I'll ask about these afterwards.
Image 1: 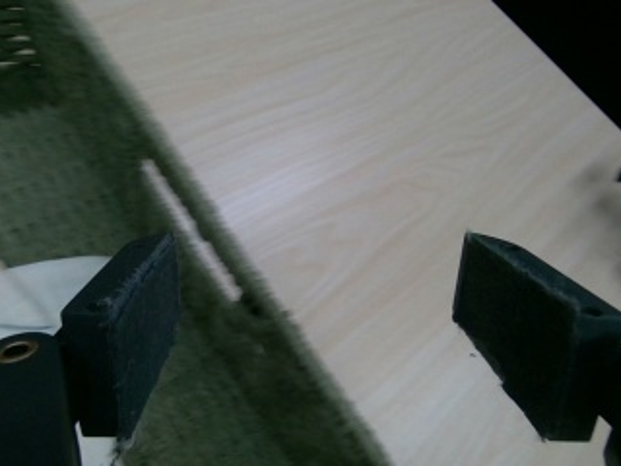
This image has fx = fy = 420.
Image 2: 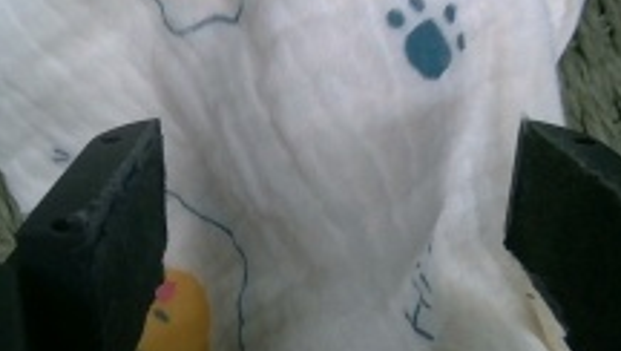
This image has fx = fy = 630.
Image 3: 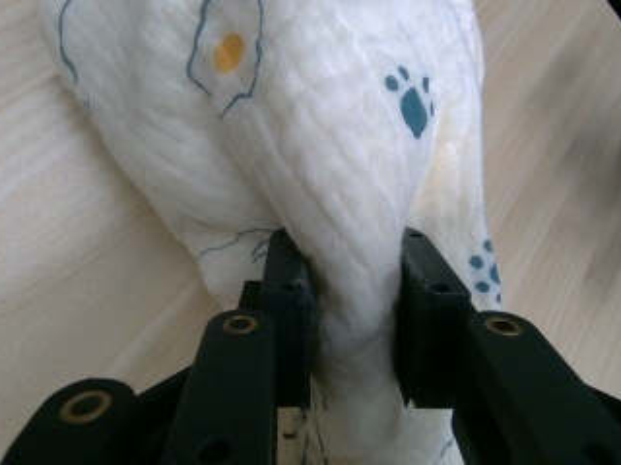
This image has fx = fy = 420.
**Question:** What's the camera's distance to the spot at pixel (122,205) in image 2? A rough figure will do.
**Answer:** around 8cm

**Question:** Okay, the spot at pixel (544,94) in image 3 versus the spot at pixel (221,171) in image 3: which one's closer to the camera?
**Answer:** the spot at pixel (221,171) in image 3

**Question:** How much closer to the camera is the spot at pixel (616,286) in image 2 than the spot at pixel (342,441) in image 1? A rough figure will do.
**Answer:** 7cm

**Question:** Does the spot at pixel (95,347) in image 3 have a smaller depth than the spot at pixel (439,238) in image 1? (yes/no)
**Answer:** yes

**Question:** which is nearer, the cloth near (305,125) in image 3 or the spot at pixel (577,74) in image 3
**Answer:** the cloth near (305,125) in image 3

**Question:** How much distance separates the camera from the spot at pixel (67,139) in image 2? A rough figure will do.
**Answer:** around 12cm

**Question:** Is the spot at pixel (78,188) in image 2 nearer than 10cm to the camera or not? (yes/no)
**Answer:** yes

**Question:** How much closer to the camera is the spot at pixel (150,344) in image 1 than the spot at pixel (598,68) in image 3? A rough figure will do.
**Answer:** 22cm

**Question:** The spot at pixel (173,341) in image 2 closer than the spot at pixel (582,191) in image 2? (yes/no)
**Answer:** no

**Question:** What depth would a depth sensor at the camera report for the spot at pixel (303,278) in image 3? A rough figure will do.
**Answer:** around 8cm

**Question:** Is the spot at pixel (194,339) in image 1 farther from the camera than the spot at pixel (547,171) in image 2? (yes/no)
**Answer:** yes

